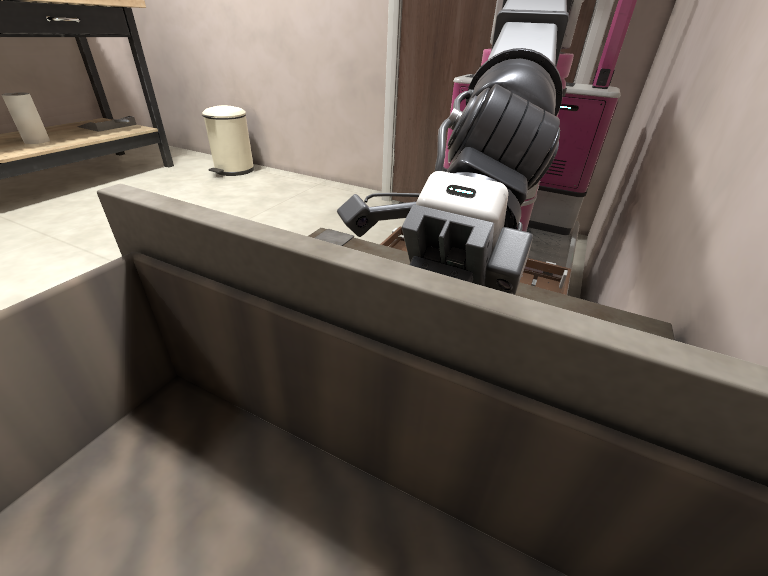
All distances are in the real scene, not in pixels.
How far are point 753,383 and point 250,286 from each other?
0.741 feet

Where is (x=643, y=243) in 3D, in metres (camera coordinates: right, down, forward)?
(0.510, -0.087, 0.751)

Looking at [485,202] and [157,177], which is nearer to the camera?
[485,202]

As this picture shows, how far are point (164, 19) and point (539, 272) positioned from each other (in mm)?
2810

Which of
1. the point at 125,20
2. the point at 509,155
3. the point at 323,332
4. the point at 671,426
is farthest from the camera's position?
the point at 125,20

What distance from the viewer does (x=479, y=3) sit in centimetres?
156.1

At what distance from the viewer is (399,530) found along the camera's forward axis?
8.79 inches

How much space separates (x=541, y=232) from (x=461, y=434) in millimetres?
1295

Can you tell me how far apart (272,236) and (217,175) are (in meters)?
2.558

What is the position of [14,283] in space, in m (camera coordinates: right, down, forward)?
(-1.351, -0.016, 1.398)

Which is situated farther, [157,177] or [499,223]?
[157,177]

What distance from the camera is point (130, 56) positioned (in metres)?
2.678

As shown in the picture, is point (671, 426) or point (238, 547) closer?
point (671, 426)

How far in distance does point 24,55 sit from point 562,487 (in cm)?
326.7

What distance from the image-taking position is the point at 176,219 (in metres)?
0.223

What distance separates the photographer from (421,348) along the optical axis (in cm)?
18.5

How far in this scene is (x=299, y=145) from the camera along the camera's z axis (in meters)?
2.429

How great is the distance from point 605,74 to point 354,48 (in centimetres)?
133.1

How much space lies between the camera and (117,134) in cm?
224.2

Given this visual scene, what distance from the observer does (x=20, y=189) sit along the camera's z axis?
2.133 metres

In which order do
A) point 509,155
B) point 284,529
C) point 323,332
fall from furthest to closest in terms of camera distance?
point 509,155 → point 284,529 → point 323,332

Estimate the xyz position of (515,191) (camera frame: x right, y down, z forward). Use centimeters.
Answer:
(9.3, -6.8, 26.9)

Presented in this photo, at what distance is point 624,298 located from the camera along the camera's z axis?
2.508 ft
